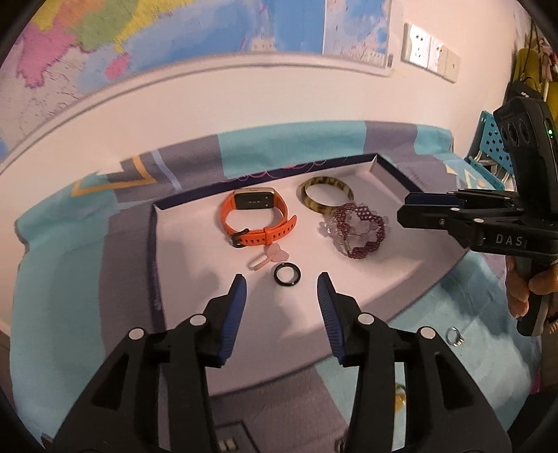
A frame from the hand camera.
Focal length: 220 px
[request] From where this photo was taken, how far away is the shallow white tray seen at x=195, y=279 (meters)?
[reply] 0.169 m
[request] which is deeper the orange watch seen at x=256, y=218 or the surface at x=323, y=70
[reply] The surface at x=323, y=70
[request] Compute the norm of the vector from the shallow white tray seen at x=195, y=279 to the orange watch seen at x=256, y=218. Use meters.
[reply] 0.088 m
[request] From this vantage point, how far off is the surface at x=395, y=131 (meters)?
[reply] 0.363 m
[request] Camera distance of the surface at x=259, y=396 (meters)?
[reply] 0.111 m
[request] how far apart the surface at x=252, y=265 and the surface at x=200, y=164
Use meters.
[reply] 0.170 m
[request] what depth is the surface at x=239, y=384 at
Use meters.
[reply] 0.095 m
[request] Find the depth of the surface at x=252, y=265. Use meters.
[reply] 0.182 m
